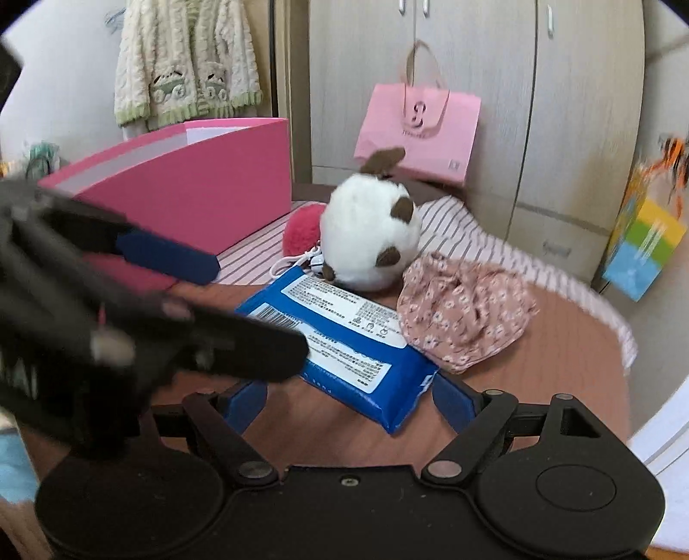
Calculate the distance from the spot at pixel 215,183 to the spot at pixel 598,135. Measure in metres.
0.96 m.
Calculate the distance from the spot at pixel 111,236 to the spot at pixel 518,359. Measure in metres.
0.24 m.
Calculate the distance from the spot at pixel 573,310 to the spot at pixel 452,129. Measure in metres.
0.65 m.
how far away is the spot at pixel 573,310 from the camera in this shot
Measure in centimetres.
23 cm.
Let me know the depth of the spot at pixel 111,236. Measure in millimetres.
112 mm.
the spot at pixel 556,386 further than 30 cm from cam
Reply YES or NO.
NO.
